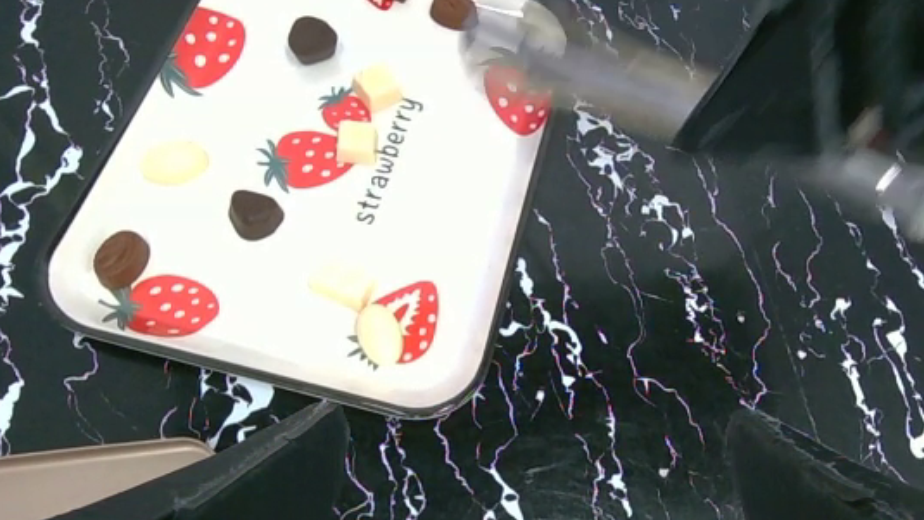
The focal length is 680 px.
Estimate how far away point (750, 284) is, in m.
0.48
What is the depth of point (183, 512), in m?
0.09
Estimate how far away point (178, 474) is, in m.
0.10
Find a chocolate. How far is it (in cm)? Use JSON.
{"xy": [120, 261], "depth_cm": 39.6}
